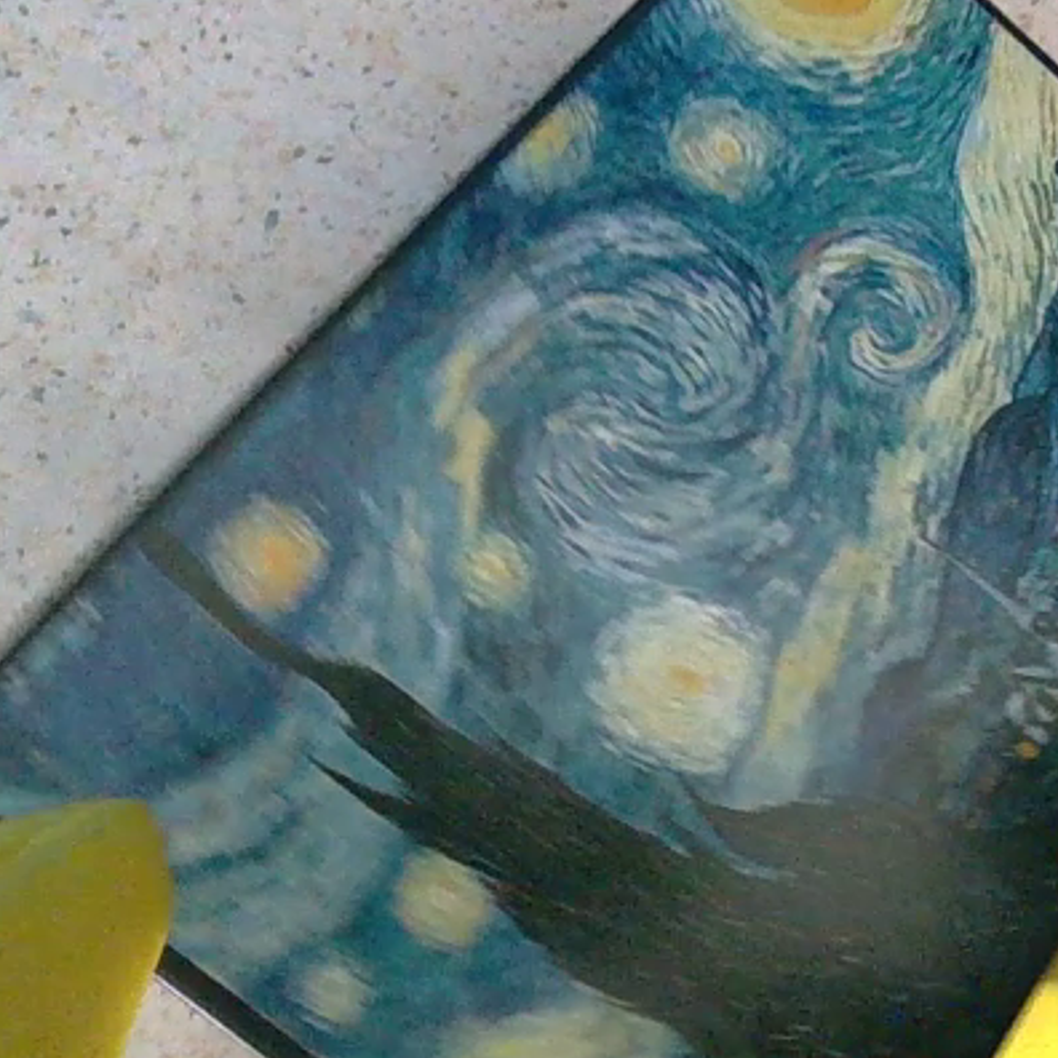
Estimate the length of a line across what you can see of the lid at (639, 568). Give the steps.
Actual span ≈ 17.5 cm
Opposite edges: (350, 298), (1053, 955)
Apparent span = √((1053 - 350)² + (955 - 298)²) = 962 px
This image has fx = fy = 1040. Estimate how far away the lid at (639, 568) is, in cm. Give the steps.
Distance from the camera = focal length × actual span / apparent span = 1040 × 17.5 / 962 = 18.9 cm
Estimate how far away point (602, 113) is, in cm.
19.8
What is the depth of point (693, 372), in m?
0.194
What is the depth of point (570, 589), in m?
0.183
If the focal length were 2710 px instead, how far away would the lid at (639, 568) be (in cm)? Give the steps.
Distance from the camera = focal length × actual span / apparent span = 2710 × 17.5 / 962 = 49.3 cm
